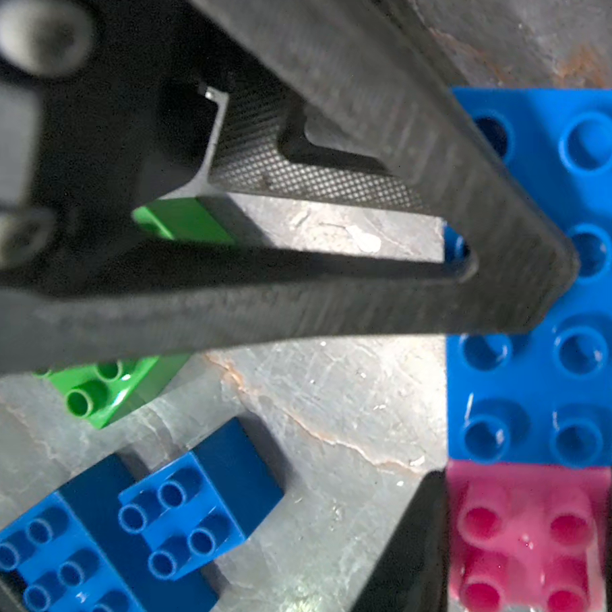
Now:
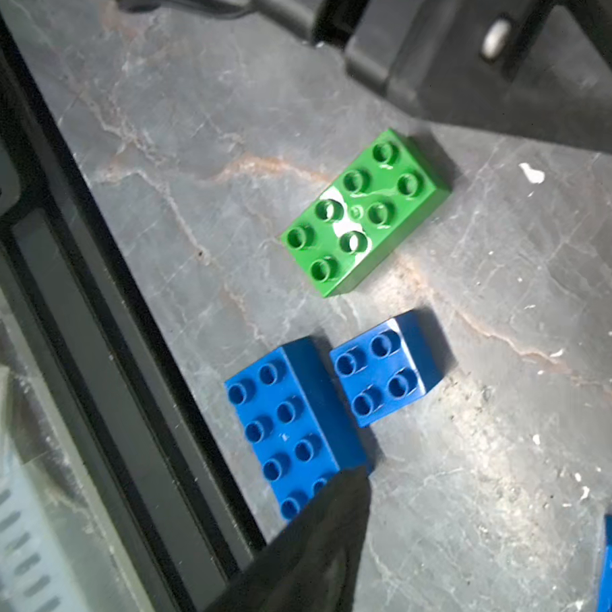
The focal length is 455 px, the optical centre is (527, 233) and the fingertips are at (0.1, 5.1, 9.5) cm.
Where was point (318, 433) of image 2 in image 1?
[122, 589]
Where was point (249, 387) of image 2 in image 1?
[22, 546]
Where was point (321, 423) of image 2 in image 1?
[124, 576]
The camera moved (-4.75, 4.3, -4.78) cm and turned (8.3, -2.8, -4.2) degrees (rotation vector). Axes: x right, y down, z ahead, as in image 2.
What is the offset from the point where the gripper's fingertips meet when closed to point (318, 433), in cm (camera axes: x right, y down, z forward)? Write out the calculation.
Match in image 1: (122, 589)
Lens distortion: small
With the camera's turn undone = (122, 589) rotated by (-8.3, 2.8, 4.2) degrees = (83, 654)
Shift in x = 83 − 318 = -235 px
Pixels from centre = 83 − 527 = -444 px
Depth = (focal length × move right − pixels from centre × move ahead) / shift = (455 × (-4.75) − (-444) × (-4.78)) / (-235) = (-2161.25 − 2122.32) / (-235) = -4283.57 / (-235) = 18.2 cm
Right of the camera ≈ -8.4 cm
Down from the camera ≈ 7.5 cm
From the fingertips = (right, down, depth) − fingertips = (-8.4, 7.5, 18.2) − (0.1, 5.1, 9.5) = (-8.5, 2.4, 8.7) cm
Would the fingertips close on that exact spot? no
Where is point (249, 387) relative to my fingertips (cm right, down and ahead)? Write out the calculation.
Match in image 1: (22, 546)
Lens distortion: small
With the camera's turn undone = (22, 546) rotated by (-8.3, 2.8, 4.2) degrees = (-7, 591)
Shift in x = -7 − 249 = -256 px
Pixels from centre = -7 − 527 = -534 px
Depth = (focal length × move right − pixels from centre × move ahead) / shift = (455 × (-4.75) − (-534) × (-4.78)) / (-256) = (-2161.25 − 2552.52) / (-256) = -4713.77 / (-256) = 18.4 cm
Right of the camera ≈ -11.3 cm
Down from the camera ≈ 5.9 cm
From the fingertips = (right, down, depth) − fingertips = (-11.3, 5.9, 18.4) − (0.1, 5.1, 9.5) = (-11.4, 0.8, 8.9) cm
Would the fingertips close on that exact spot? no
